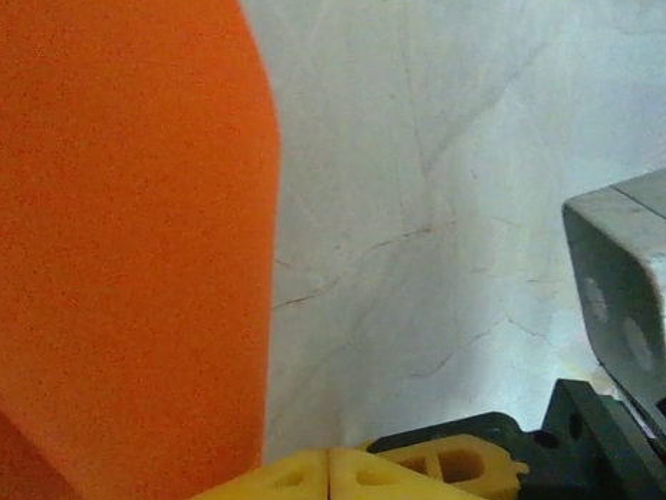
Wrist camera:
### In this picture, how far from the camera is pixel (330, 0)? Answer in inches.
3.8 in

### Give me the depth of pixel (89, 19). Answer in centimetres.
6.4 cm

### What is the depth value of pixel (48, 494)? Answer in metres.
0.075 m

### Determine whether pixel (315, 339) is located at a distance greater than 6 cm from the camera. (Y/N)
Y

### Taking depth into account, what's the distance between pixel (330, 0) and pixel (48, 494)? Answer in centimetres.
8.7 cm

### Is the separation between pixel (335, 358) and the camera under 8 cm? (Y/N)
N

